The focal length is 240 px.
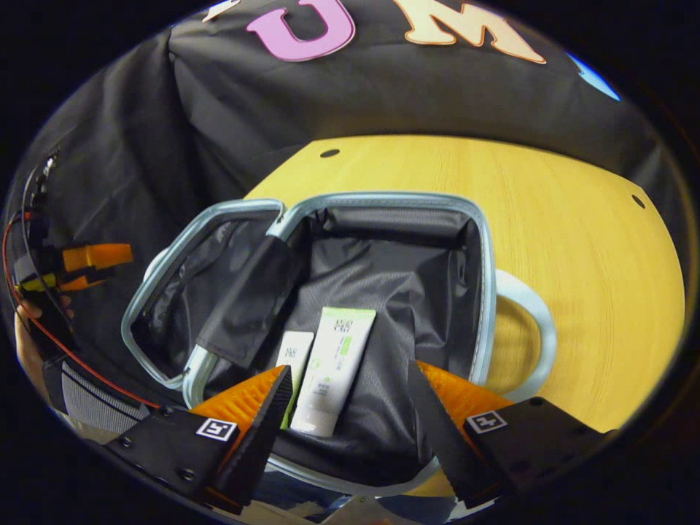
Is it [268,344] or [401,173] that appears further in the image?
[401,173]

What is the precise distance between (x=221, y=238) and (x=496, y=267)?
405mm

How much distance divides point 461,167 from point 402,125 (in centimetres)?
25.3

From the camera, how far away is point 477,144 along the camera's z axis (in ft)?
1.403

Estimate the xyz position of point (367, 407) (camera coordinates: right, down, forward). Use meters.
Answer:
(0.017, 0.147, 0.170)

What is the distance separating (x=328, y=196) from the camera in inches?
10.73

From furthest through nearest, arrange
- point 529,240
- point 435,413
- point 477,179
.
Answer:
point 477,179 → point 529,240 → point 435,413

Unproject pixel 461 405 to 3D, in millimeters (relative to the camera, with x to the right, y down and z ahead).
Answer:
(51, 73, 77)

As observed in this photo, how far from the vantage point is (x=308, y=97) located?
1.545 feet

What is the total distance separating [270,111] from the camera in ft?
1.739

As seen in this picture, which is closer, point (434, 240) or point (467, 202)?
point (467, 202)

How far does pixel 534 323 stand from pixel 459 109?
0.547 m

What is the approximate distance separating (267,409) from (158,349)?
30.1 cm

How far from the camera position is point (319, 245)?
31.5 cm

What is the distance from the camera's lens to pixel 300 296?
0.265 m

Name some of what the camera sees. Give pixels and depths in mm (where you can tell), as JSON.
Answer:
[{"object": "small tube", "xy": [294, 355], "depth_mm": 207}, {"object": "yellow tabletop", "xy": [594, 277]}, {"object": "open suitcase", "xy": [488, 292], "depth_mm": 148}, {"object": "big tube", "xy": [332, 368], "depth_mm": 190}]

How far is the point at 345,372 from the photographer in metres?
0.187

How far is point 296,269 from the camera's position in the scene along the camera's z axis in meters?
0.270
